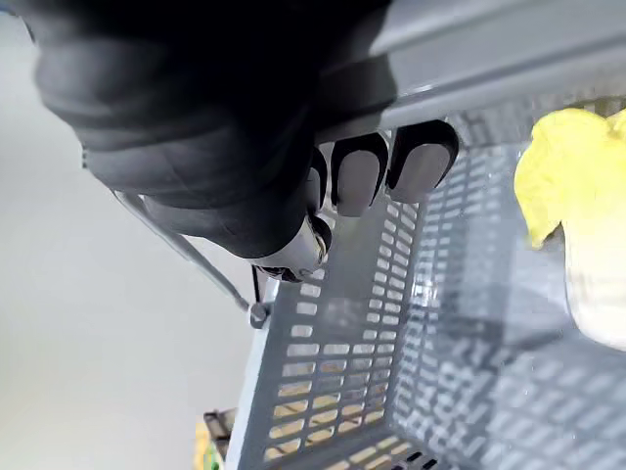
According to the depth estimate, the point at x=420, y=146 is eighty-seven millimetres from the camera.
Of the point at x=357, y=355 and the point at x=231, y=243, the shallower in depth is the point at x=231, y=243.
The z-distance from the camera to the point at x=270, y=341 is one hundred ninety-four millimetres.
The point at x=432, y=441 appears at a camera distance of two hundred sixty-two millimetres.
